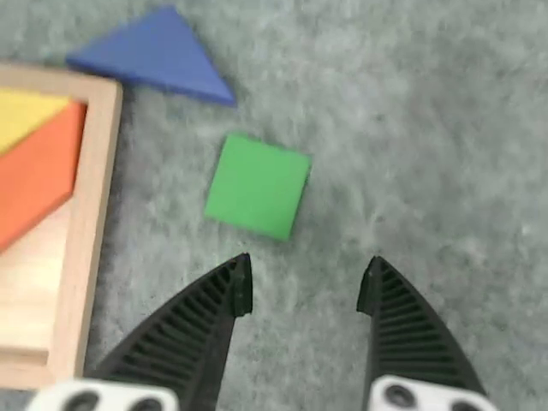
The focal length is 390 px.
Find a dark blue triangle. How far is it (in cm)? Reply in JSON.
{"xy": [155, 53], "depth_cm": 15.9}
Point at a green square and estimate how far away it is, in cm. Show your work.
Pixel: (258, 185)
Edges: (215, 172), (300, 200)
Span in pixels = √((300 − 215)² + (200 − 172)²) = 89 px
Actual span ≈ 3.7 cm
Depth = focal length × actual span / span in pixels = 390 × 3.7 / 89 = 16.2 cm
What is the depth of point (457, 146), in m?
0.179
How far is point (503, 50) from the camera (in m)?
0.184
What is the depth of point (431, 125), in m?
0.179
